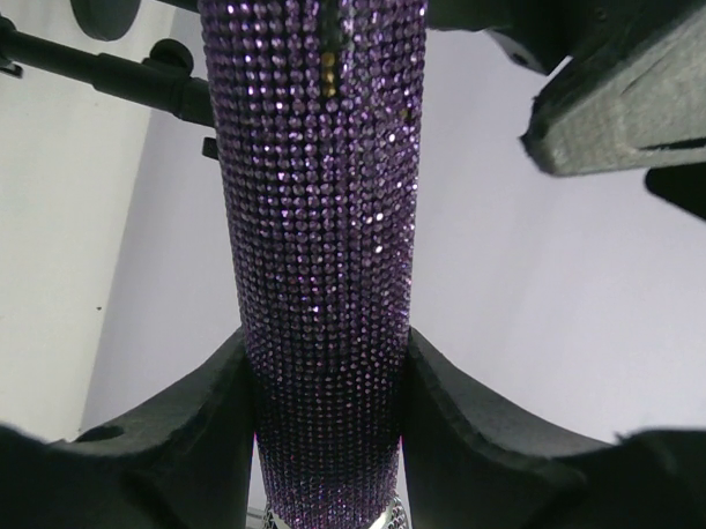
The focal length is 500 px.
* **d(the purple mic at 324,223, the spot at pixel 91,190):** 52.1 centimeters
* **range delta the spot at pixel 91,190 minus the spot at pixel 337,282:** 43.0 centimeters
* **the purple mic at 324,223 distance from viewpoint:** 8.8 centimeters
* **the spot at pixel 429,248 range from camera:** 67.1 centimeters
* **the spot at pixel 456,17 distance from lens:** 16.6 centimeters
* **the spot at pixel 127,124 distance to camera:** 56.4 centimeters
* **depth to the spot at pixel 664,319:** 71.0 centimeters
